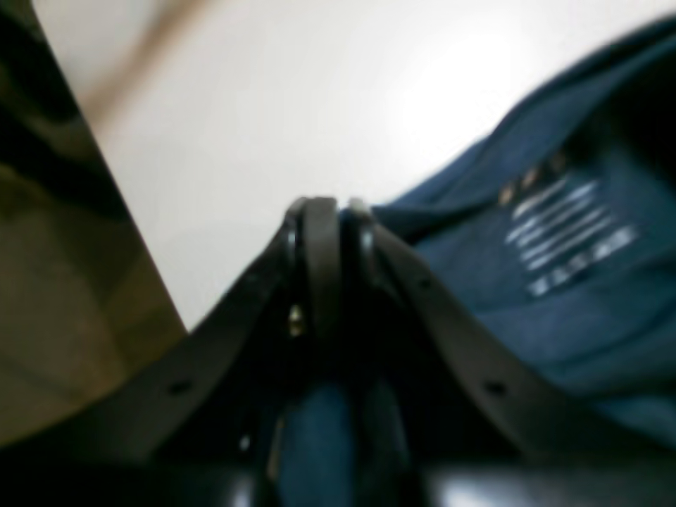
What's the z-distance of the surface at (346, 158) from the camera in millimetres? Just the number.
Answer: 167
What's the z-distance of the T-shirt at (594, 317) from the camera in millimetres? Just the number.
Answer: 138
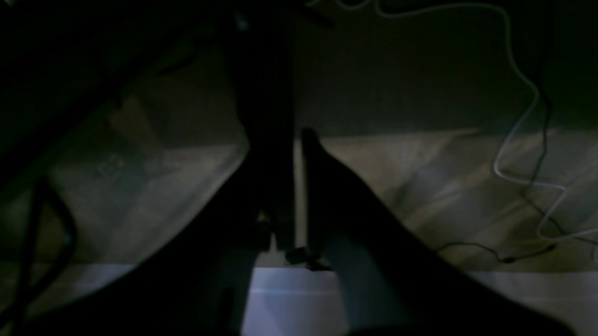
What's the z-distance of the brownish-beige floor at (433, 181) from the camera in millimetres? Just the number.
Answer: 814
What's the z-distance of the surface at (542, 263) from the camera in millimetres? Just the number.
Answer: 1063
